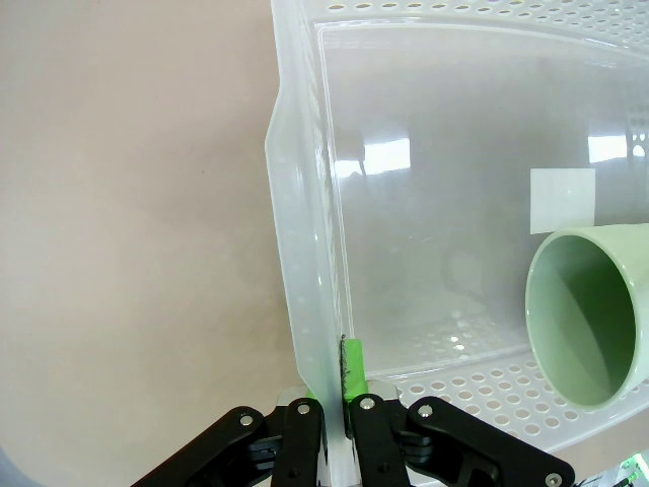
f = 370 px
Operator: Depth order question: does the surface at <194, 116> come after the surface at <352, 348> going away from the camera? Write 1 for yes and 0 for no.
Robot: 1
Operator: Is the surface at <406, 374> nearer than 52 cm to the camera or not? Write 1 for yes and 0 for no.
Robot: 1
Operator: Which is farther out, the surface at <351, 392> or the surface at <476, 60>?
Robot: the surface at <476, 60>
